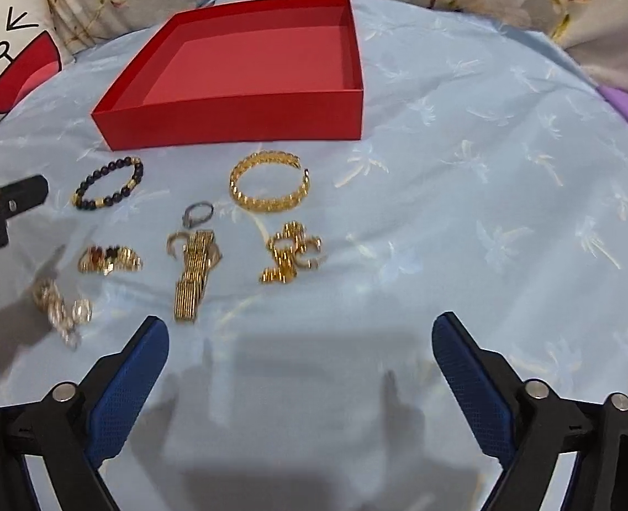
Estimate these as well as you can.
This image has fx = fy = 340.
Locate an open red box with one point. (233, 123)
How far into the scene is the spot at (369, 274), counting from the camera? Reply in plain English. It's roughly 19.0 centimetres from the lens.
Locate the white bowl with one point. This image doesn't seem to have a white bowl in it.
how far the spot at (26, 103) from the spot at (405, 470)
Reply in plain English. Approximately 68.7 centimetres.
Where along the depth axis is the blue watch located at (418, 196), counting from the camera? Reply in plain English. This image doesn't seem to have a blue watch in it.
